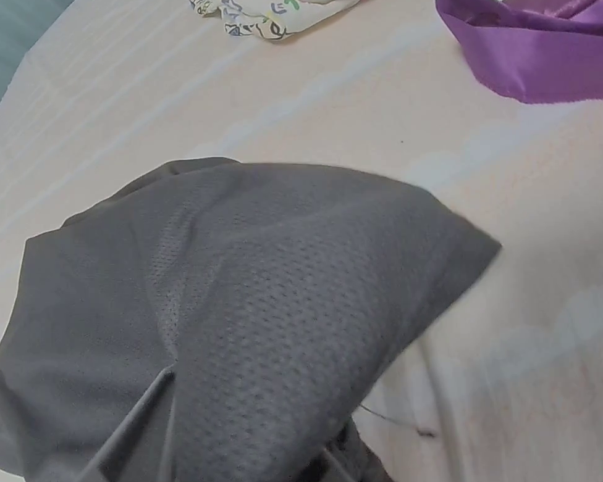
Determine the distance from the surface at (147, 49) to the surface at (223, 106). -> ~185 millimeters
I want to know how far the surface at (69, 131) is from the camera. -> Around 301 millimeters.
From the camera's point of view, is the surface at (16, 137) more than 180 millimeters away? Answer yes or no. -> yes
How distant is the surface at (465, 158) from the surface at (462, 118)? -> About 20 millimeters apart.
For this image, determine the depth of the surface at (223, 106). -> 197 millimeters or so.
Relative to the surface at (465, 158), how far back does the surface at (147, 49) sit? -> The surface at (147, 49) sits 153 millimeters further back.
